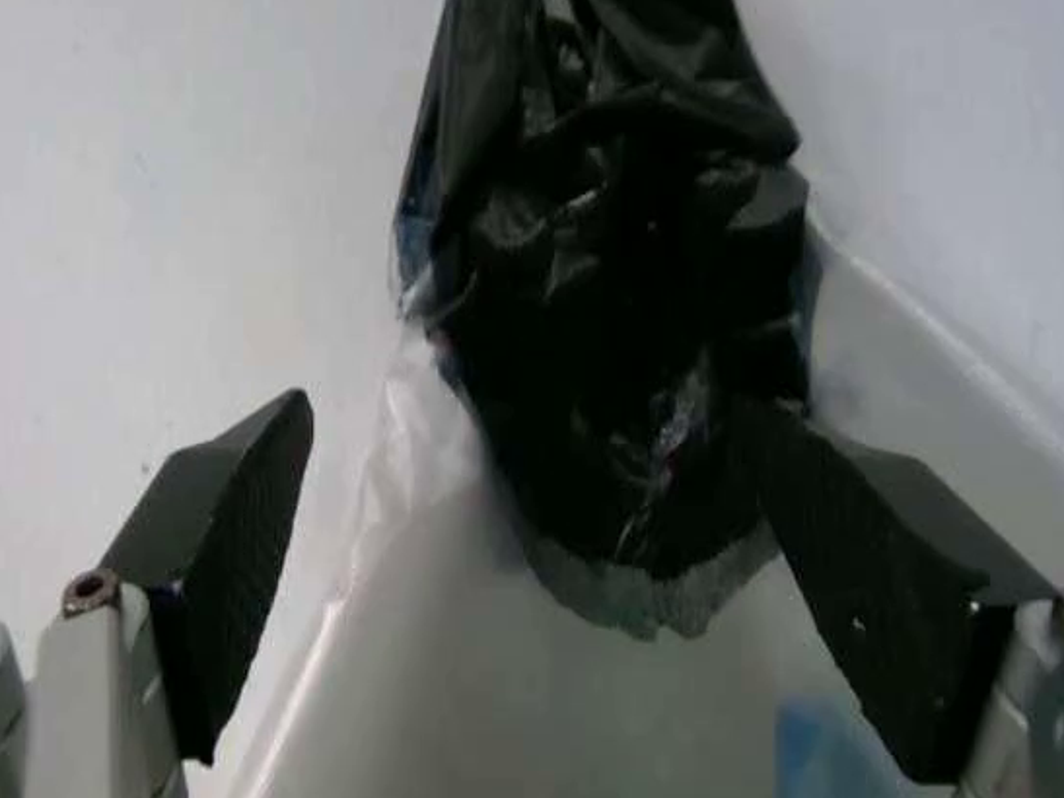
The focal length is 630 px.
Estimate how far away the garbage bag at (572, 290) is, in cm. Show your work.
Physical size ≈ 7.4 cm
Edge pixels: (403, 290), (792, 290)
Apparent size = 792 - 403 = 389 px
Distance from the camera = focal length · physical size / apparent size = 630 · 7.4 / 389 = 12.0 cm
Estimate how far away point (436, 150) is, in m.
0.12
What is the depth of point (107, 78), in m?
0.16
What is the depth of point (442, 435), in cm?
14.7
